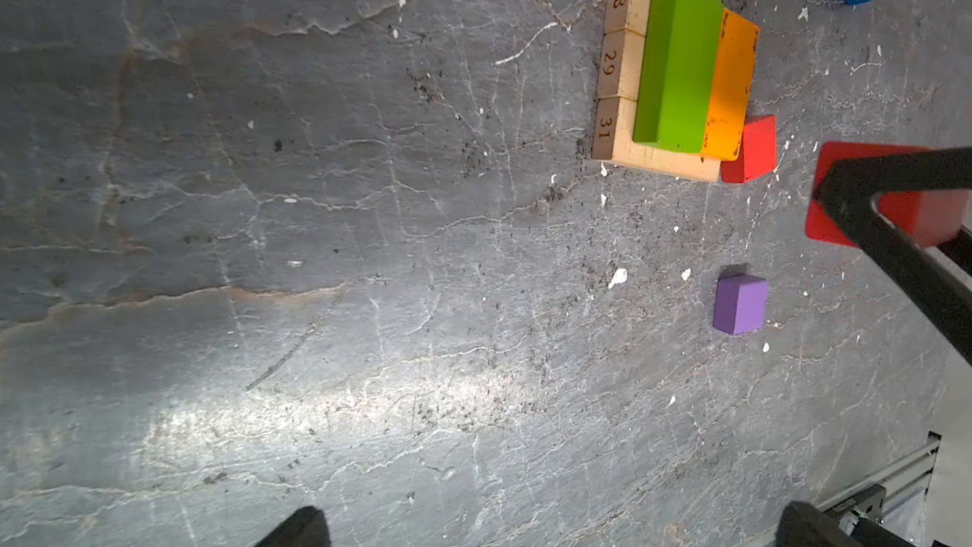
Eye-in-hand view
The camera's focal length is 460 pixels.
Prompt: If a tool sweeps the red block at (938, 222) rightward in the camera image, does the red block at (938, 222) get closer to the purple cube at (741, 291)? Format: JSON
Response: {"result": "no"}

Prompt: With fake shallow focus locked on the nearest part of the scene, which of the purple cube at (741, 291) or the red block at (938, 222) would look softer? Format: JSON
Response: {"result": "the purple cube"}

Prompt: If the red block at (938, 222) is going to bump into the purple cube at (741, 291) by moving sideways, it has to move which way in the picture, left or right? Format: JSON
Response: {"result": "left"}

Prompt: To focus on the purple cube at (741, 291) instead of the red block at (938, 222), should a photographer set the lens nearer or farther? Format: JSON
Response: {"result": "farther"}

